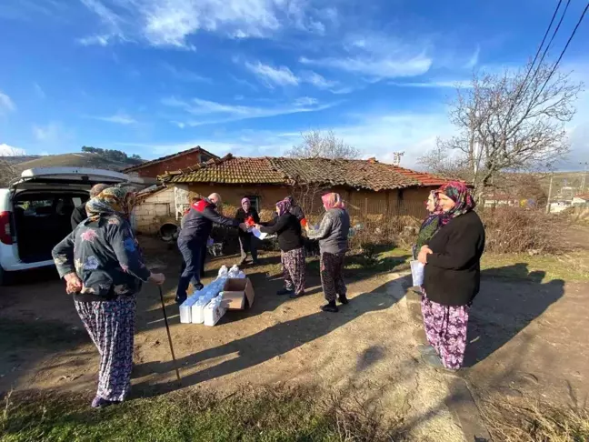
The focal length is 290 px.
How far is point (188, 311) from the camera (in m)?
3.965
